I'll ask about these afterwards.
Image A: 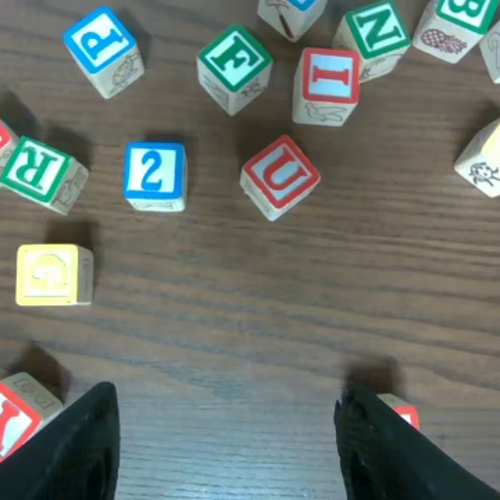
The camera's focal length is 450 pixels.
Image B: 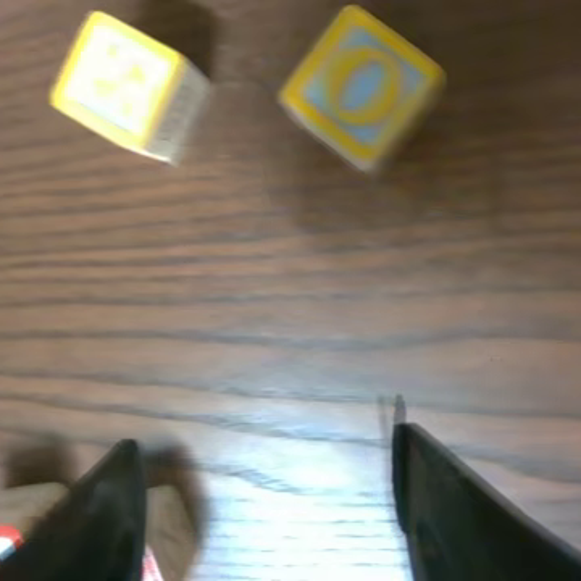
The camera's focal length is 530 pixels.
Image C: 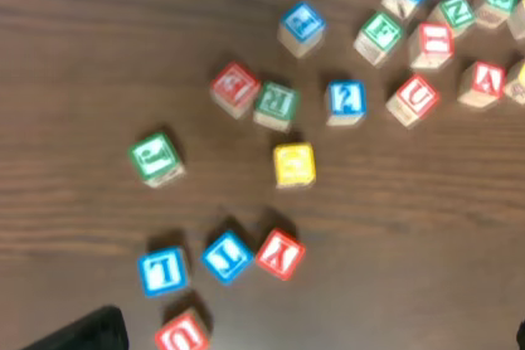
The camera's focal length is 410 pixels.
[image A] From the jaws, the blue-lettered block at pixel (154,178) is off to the left as seen in the photo.
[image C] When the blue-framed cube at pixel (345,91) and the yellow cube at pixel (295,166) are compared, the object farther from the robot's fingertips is the blue-framed cube.
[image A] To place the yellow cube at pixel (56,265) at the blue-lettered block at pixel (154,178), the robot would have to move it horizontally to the right in the image.
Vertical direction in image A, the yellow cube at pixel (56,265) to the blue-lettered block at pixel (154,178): up.
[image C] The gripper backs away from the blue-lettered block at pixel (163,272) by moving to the right.
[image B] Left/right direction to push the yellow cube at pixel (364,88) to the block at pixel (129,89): left.
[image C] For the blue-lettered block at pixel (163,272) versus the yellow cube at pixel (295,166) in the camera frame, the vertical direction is down.
